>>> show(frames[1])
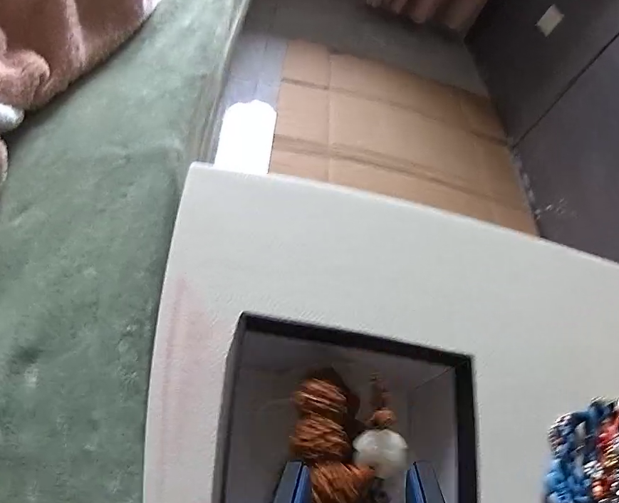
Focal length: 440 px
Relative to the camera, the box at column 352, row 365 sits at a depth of 0.187 metres.
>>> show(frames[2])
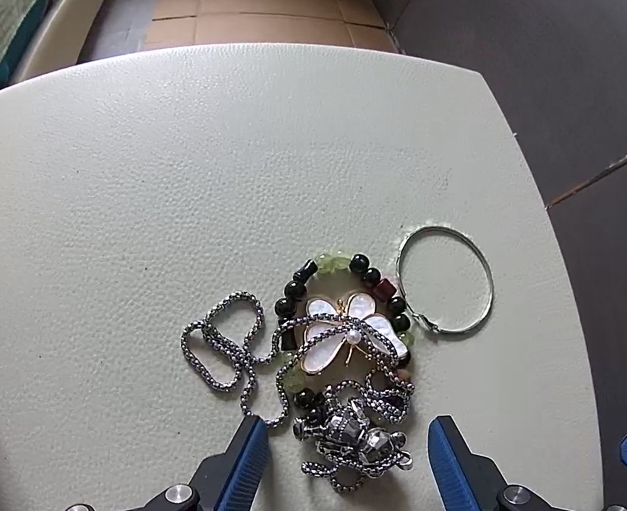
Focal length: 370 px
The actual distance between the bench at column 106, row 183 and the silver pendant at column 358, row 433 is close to 0.138 metres.
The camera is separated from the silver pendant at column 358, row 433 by 0.108 metres.
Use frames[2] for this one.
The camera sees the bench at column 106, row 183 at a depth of 0.134 metres.
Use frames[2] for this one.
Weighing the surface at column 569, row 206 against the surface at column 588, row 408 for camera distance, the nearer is the surface at column 588, row 408.
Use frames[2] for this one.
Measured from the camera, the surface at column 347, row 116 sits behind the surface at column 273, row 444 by 0.061 metres.
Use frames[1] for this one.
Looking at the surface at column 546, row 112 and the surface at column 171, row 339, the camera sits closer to the surface at column 171, row 339.
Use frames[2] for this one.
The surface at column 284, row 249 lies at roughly 0.141 metres from the camera.
